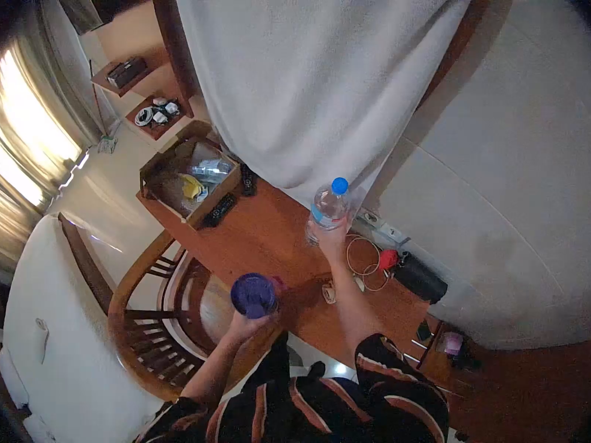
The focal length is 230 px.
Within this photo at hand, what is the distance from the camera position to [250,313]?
1.170 ft

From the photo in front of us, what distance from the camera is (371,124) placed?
336 mm

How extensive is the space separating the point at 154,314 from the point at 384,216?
3.164 feet

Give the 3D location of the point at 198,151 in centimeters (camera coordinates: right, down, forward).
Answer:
(-35.6, -25.6, 75.2)

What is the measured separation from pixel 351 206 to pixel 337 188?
15.0cm

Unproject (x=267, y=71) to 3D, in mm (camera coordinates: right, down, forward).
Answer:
(-54, -286, 363)

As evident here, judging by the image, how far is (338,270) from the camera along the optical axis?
0.541 m

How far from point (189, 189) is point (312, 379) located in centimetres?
126.1

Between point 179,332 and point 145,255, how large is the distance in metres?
0.432

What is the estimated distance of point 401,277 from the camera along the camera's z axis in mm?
666

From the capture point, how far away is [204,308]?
3.116 feet

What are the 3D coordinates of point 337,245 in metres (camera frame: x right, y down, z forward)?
(0.105, 0.061, 0.555)

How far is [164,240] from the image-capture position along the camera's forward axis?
2.485ft

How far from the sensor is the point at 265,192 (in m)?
0.780

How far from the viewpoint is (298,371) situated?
1.147m

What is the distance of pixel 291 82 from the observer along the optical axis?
0.356 meters
